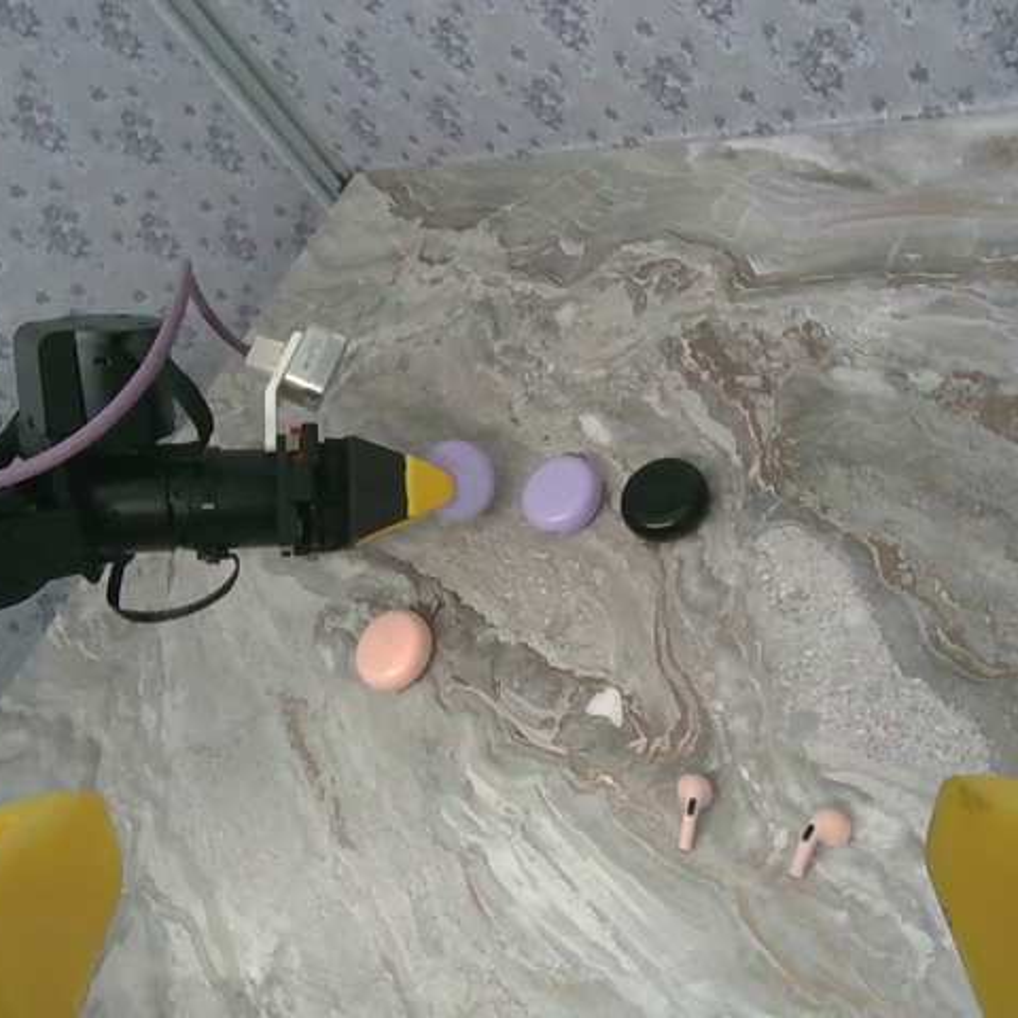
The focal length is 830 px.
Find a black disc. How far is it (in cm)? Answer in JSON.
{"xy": [664, 503], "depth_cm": 44.2}
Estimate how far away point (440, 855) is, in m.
0.424
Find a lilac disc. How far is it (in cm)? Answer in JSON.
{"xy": [560, 499], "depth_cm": 47.9}
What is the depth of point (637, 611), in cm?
44.0
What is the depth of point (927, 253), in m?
0.465
